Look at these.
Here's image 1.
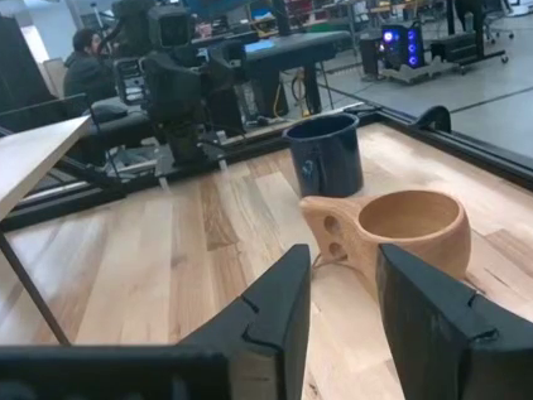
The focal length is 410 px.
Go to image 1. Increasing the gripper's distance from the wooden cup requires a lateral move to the left.
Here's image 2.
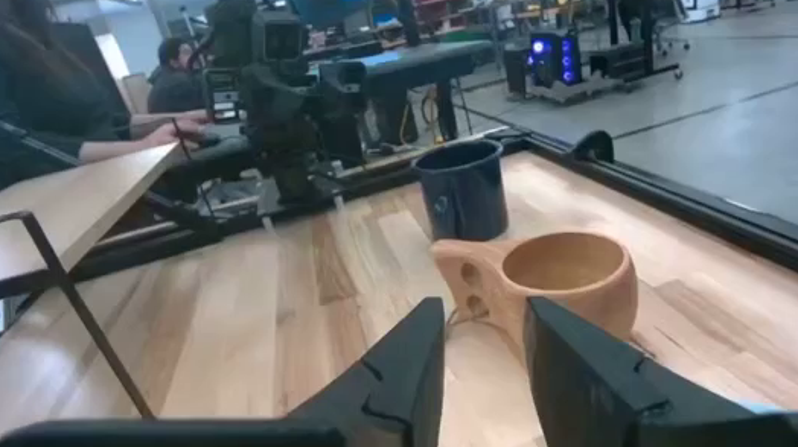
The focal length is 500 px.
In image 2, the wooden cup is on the right.
